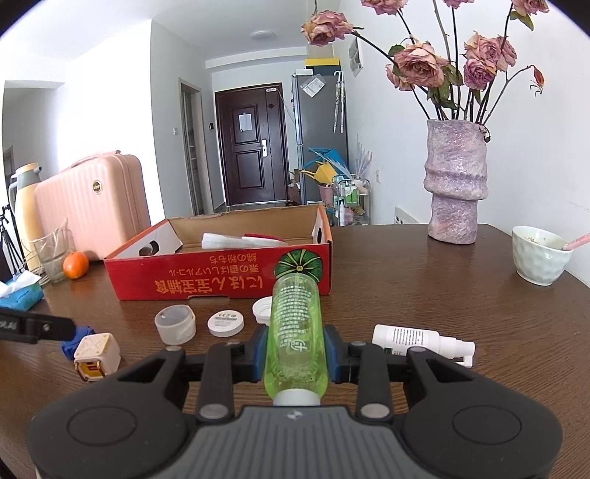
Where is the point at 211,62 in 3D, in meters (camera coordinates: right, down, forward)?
(-1.395, -3.366, 3.463)

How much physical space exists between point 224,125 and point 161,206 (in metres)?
2.424

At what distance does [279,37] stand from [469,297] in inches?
168.32

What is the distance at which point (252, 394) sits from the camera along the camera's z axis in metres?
0.208

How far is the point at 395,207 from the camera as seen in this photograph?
1.446 metres

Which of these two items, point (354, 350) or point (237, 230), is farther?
point (237, 230)

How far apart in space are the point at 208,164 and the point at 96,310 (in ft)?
13.113

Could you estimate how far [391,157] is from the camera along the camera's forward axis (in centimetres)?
143.3

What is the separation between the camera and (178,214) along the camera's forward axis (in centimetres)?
303.6

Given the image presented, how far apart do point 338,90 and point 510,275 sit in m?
2.882

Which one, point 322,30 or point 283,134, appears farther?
point 283,134

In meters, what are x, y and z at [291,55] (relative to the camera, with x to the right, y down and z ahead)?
(-0.081, -3.368, 3.437)

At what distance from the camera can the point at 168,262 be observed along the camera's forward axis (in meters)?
0.328

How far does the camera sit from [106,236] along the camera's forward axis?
495 millimetres

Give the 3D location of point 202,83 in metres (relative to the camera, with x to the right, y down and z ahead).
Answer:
(-1.490, -2.907, 3.484)

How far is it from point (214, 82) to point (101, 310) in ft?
16.047

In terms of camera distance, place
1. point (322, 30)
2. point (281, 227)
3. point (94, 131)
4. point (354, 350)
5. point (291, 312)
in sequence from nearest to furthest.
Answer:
point (354, 350) < point (291, 312) < point (322, 30) < point (281, 227) < point (94, 131)

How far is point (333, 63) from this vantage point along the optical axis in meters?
2.455

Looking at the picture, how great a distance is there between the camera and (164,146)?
101.28 inches

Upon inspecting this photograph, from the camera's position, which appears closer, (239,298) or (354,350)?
(354,350)

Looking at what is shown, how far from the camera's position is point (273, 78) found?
3.820 metres

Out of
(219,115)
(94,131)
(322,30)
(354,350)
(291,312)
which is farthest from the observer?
(219,115)

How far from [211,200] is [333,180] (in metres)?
2.422
